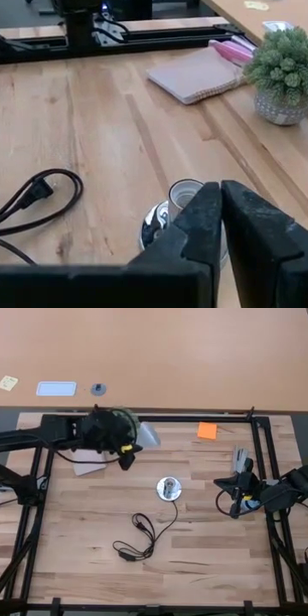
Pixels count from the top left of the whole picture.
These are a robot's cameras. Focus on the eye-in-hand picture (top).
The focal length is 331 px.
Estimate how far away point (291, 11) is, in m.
1.07
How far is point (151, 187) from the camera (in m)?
0.42
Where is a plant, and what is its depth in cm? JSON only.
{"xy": [293, 66], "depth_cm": 47.6}
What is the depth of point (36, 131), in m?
0.48
